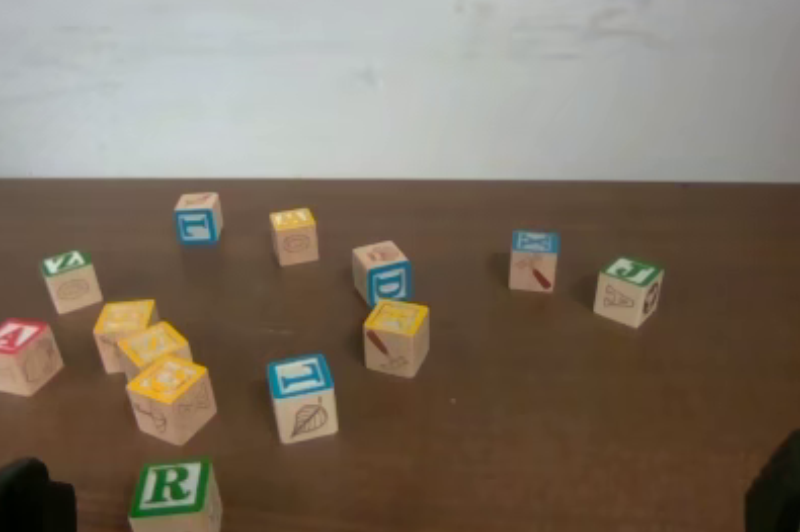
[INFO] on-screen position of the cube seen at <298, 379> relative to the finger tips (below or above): Above
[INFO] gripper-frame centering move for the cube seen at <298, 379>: Left: 1.6 inches, then down: 4.9 inches
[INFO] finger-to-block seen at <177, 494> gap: 8.2 inches
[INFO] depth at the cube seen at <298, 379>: 13.2 inches
